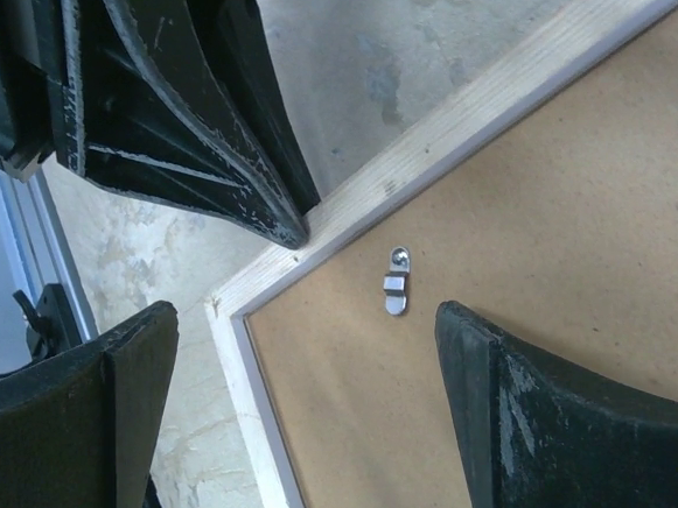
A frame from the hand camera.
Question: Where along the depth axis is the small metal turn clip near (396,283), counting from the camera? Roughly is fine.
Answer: It's 17 centimetres away.

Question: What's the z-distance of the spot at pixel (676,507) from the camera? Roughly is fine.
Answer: Depth: 6 centimetres.

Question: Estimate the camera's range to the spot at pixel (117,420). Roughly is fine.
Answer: The spot at pixel (117,420) sits about 10 centimetres away.

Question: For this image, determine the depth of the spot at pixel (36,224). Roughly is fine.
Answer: The camera is 42 centimetres from the spot at pixel (36,224).

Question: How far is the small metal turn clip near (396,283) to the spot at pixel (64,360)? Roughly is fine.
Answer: Somewhere around 10 centimetres.

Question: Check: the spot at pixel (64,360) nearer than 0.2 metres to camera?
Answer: Yes

